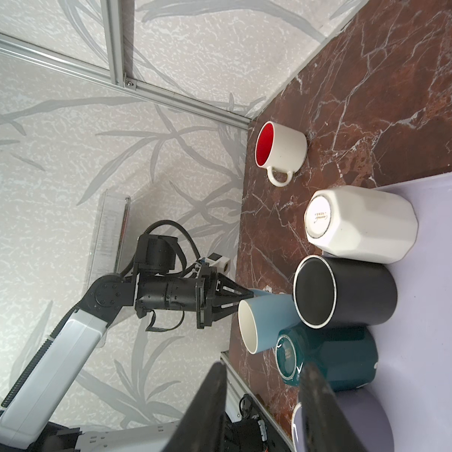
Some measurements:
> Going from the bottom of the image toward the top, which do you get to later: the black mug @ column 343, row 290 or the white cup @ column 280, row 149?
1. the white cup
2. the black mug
1
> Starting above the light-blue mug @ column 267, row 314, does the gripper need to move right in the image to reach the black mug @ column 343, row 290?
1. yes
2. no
1
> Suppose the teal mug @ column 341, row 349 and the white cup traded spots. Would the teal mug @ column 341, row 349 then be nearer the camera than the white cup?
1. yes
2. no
2
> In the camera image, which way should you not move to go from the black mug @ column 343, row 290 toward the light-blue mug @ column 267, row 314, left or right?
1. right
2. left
1
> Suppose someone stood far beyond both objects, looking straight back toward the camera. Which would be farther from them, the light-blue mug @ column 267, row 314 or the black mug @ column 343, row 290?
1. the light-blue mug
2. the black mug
2
